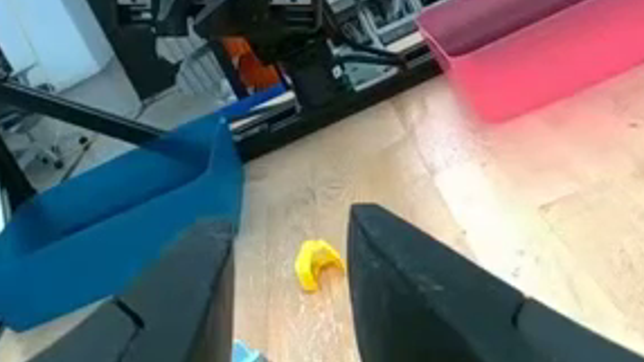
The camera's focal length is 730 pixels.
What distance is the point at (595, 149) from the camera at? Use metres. Around 0.514m.
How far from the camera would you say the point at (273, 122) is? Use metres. The point at (273, 122) sits about 0.810m away.
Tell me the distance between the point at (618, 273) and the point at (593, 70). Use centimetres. 23.8cm or so.
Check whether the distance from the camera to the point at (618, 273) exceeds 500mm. No.
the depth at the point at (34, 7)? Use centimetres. The camera is 463.2cm from the point at (34, 7).
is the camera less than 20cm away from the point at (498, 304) Yes.
